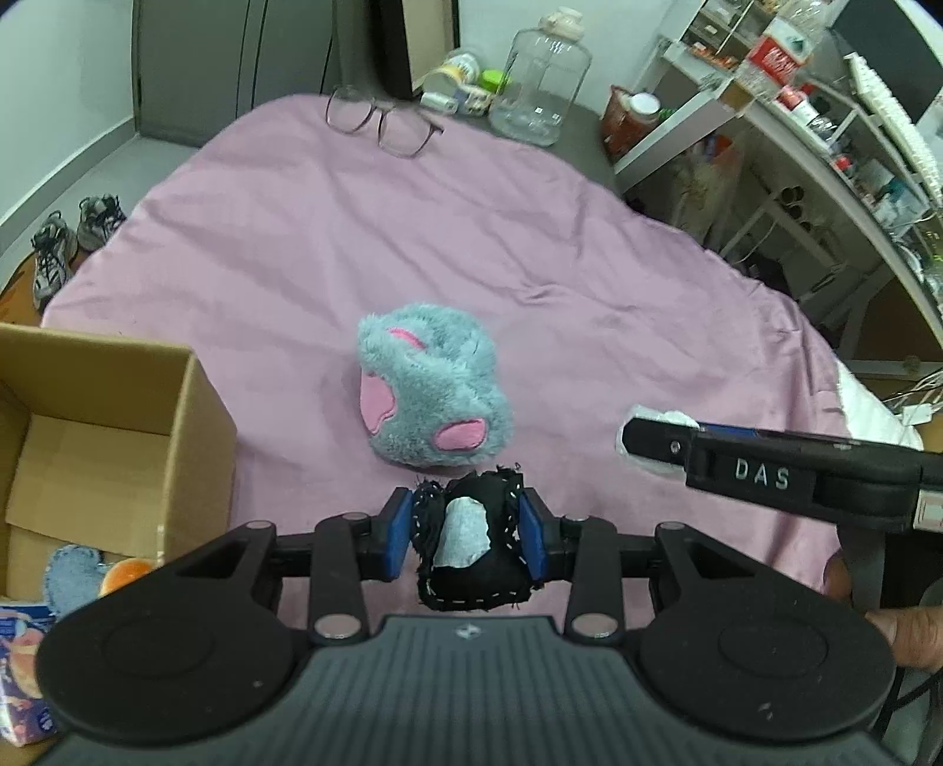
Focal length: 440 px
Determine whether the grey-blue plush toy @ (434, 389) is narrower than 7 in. yes
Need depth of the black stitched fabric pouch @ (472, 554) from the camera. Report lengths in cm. 12.8 cm
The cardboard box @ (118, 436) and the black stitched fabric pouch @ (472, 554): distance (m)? 0.207 m
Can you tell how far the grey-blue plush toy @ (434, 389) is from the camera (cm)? 20.6 cm
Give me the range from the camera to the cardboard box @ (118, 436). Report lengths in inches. 7.4 in
